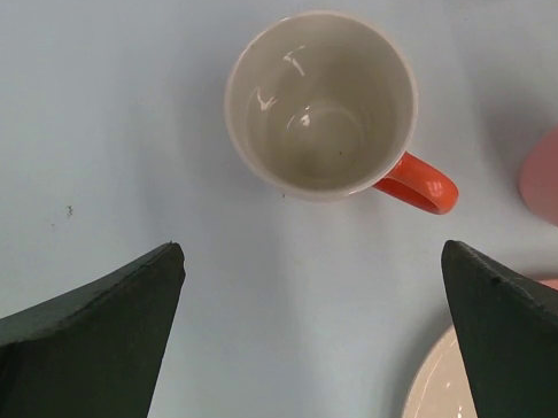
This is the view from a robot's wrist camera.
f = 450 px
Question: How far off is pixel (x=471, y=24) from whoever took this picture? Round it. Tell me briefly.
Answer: Measured from the camera, pixel (x=471, y=24) is 11 inches away.

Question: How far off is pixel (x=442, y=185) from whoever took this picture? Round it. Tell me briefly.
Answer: Measured from the camera, pixel (x=442, y=185) is 8 inches away.

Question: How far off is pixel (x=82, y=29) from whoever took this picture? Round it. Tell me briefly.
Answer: Measured from the camera, pixel (x=82, y=29) is 12 inches away.

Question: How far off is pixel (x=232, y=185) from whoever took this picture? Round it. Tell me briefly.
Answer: Measured from the camera, pixel (x=232, y=185) is 11 inches away.

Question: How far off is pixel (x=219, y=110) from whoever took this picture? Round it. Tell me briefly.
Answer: Measured from the camera, pixel (x=219, y=110) is 12 inches away.

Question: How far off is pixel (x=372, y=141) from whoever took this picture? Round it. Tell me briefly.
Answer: Measured from the camera, pixel (x=372, y=141) is 10 inches away.

